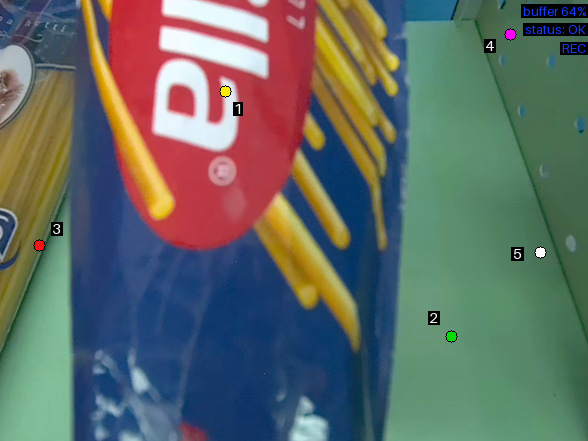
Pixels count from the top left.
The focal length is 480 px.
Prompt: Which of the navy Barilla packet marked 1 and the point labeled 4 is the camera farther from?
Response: point labeled 4

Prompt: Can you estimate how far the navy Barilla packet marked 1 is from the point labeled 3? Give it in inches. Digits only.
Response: 6.2

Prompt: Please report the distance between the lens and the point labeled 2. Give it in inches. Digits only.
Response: 7.6

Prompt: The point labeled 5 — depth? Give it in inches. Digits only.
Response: 8.2

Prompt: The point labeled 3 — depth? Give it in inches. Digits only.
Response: 7.4

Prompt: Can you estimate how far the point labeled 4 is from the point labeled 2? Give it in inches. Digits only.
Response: 5.2

